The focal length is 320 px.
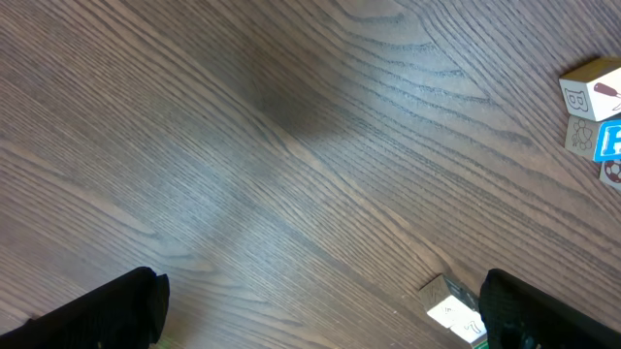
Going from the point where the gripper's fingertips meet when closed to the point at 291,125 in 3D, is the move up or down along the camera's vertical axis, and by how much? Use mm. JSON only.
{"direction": "up", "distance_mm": 74}

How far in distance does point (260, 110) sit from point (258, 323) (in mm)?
235

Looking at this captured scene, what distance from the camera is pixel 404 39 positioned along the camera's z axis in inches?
9.00

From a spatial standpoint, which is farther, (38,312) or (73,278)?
(38,312)

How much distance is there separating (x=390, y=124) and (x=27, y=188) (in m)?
0.34

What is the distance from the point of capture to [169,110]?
0.26 metres

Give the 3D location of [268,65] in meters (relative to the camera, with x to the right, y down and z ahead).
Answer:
(-0.033, -0.084, 0.240)

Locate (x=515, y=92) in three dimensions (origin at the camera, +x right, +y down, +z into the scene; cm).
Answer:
(15.6, -6.3, 23.9)

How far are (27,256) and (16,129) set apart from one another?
0.14 meters

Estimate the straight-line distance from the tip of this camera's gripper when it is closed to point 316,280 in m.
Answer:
0.23

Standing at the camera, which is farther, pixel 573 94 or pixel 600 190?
pixel 600 190

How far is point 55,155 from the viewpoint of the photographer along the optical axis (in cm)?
27.8

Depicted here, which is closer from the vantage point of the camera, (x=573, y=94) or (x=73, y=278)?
(x=573, y=94)

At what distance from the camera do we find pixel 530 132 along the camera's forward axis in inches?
9.86

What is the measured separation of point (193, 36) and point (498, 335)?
0.827 ft

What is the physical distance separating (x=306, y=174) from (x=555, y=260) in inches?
9.88

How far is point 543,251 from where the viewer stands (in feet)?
0.96

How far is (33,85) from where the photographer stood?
10.02 inches

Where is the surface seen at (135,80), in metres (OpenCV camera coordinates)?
(-0.141, -0.075, 0.249)

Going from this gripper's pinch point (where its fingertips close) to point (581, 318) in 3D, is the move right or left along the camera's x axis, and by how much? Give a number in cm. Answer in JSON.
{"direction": "right", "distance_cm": 5.7}

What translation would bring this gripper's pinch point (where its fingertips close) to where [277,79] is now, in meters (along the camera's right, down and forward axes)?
(-0.025, -0.108, 0.148)

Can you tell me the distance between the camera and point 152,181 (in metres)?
0.28

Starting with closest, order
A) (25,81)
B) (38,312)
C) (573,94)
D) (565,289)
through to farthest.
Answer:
(573,94), (25,81), (565,289), (38,312)

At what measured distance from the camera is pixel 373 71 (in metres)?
0.24

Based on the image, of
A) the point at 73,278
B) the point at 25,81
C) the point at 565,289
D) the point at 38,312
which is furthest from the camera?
the point at 38,312

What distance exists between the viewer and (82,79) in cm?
25.0

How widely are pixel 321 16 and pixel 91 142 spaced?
8.70 inches
